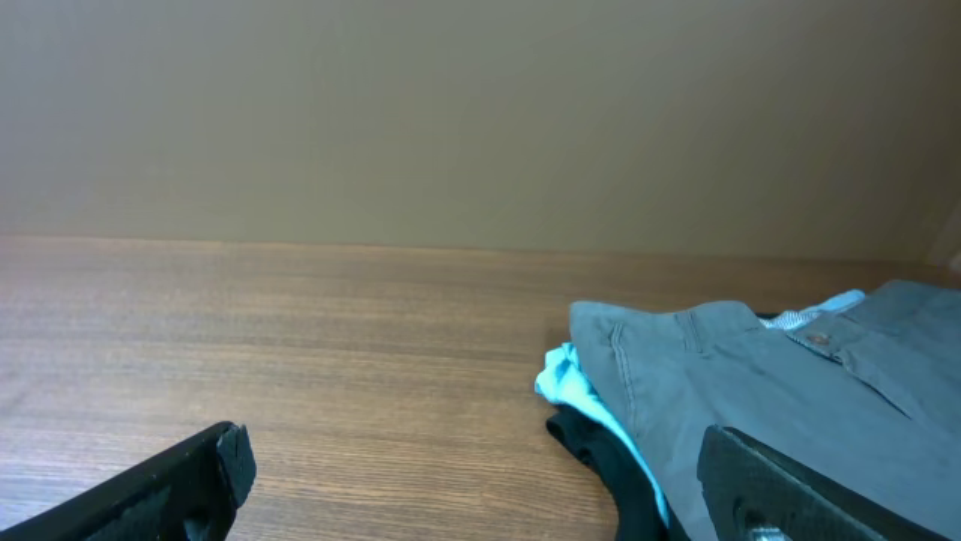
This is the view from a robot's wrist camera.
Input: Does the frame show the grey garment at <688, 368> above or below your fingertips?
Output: above
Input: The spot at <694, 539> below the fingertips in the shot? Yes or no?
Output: yes
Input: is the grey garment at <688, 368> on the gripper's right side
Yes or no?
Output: yes
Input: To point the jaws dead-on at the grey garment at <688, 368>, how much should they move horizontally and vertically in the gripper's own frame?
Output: 15.0 centimeters right, 13.7 centimeters down
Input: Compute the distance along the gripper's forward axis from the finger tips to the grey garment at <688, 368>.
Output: approximately 21.4 centimeters
